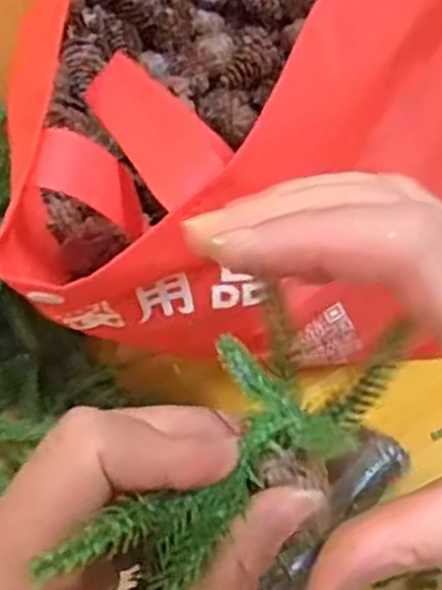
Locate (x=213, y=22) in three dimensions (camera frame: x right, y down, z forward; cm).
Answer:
(-0.3, -16.5, 46.9)

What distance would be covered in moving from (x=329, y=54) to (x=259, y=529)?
0.591ft

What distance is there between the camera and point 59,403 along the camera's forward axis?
446 mm

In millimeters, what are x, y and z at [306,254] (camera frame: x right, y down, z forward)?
(18, -8, 152)

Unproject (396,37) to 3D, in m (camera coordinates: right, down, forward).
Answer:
(0.075, -0.108, 0.315)

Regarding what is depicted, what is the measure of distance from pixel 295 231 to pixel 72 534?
0.078m

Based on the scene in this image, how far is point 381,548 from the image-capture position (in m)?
0.165

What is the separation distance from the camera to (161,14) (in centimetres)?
45.3

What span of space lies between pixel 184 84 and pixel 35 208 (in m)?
0.176

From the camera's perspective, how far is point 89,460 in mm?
160

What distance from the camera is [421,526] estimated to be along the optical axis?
0.167m

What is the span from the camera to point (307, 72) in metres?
0.271

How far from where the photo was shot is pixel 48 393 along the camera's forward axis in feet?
1.462

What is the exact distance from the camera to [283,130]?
10.22 inches

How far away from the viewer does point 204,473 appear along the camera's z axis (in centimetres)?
17.5
